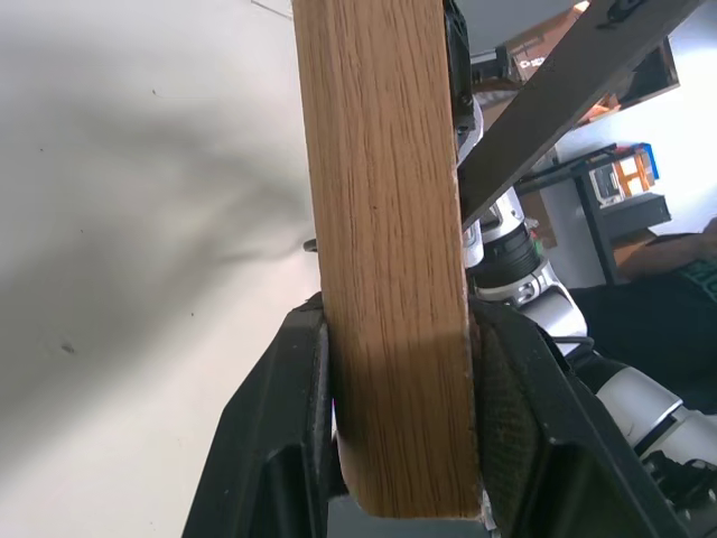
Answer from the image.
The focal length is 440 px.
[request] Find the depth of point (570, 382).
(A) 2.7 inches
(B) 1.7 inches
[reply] (A) 2.7 inches
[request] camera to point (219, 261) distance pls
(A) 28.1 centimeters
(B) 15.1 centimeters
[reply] (A) 28.1 centimeters
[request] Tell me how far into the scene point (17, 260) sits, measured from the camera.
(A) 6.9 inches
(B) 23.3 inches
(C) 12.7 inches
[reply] (A) 6.9 inches
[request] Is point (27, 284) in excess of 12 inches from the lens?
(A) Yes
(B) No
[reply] (B) No
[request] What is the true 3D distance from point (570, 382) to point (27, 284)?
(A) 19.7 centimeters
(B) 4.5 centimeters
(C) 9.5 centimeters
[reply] (A) 19.7 centimeters
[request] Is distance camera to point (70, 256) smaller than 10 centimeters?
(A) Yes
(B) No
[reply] (B) No
